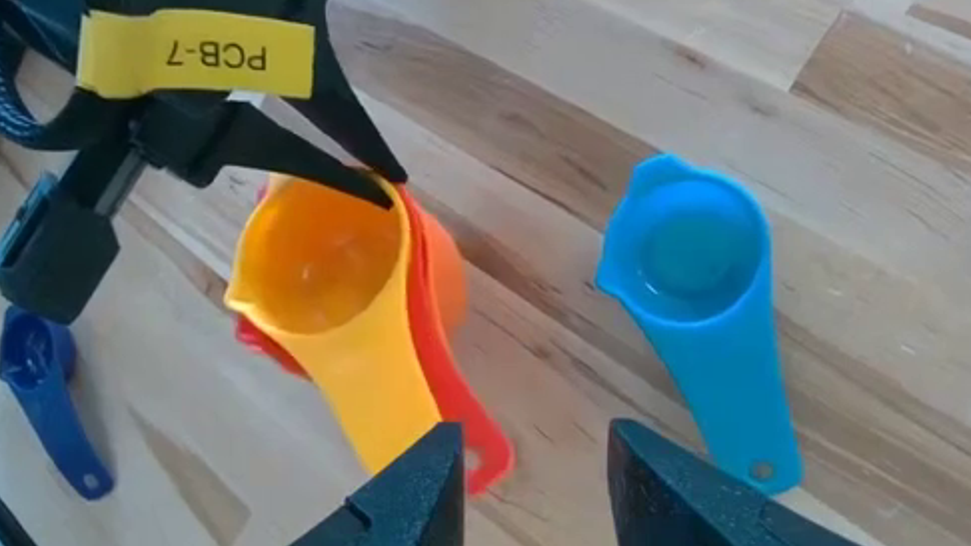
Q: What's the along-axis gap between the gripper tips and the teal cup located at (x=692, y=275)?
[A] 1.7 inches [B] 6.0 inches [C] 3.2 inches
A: [B] 6.0 inches
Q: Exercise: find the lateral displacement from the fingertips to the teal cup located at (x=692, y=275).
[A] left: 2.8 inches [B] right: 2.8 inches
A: [B] right: 2.8 inches
